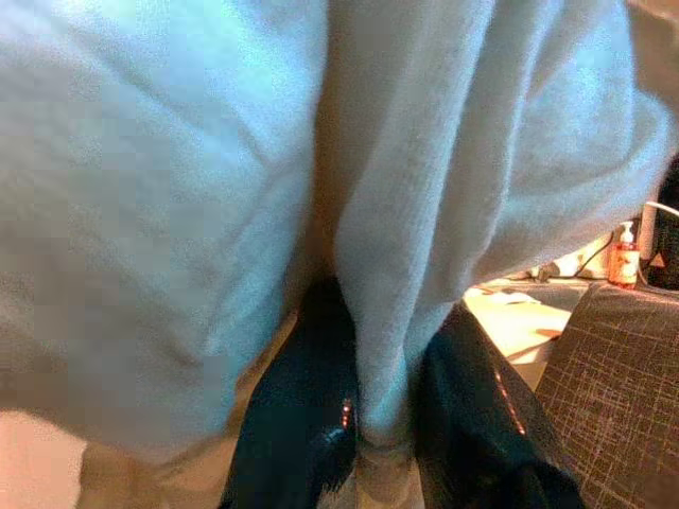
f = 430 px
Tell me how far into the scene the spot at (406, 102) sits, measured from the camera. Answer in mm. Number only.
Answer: 58
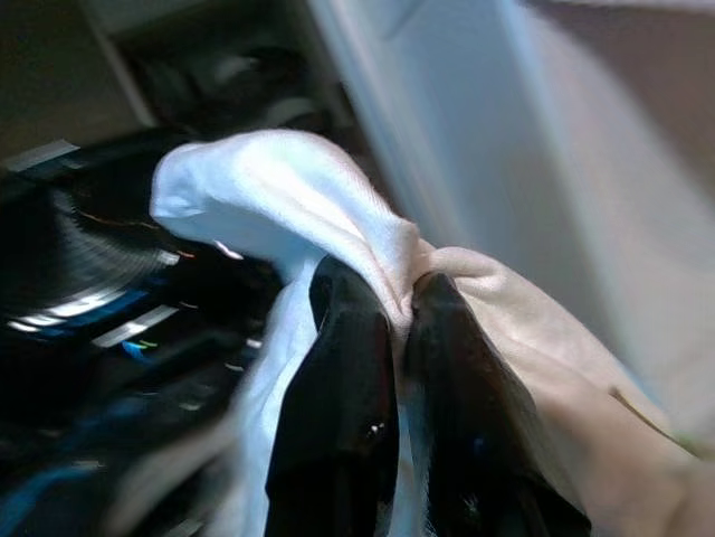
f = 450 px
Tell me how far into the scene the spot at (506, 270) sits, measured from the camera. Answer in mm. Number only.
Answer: 116
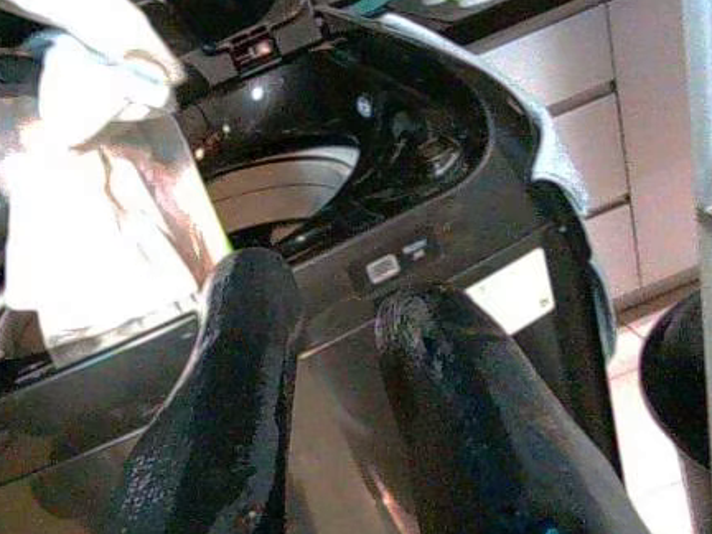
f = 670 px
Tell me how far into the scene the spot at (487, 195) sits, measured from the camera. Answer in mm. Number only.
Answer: 396
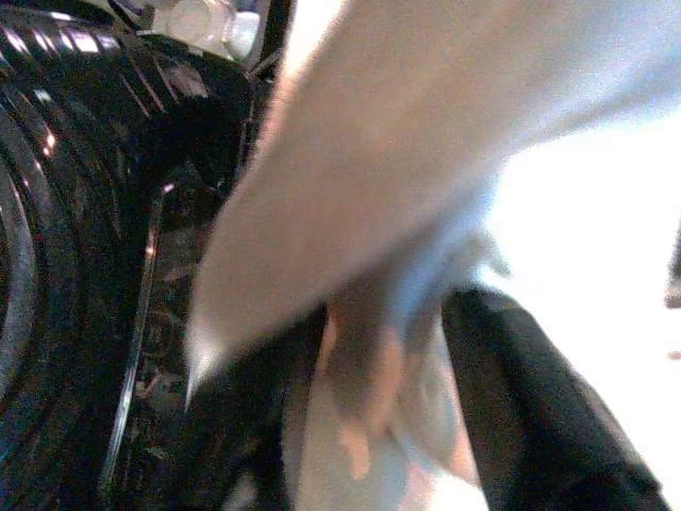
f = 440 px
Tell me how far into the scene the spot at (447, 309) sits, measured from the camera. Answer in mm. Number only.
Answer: 88
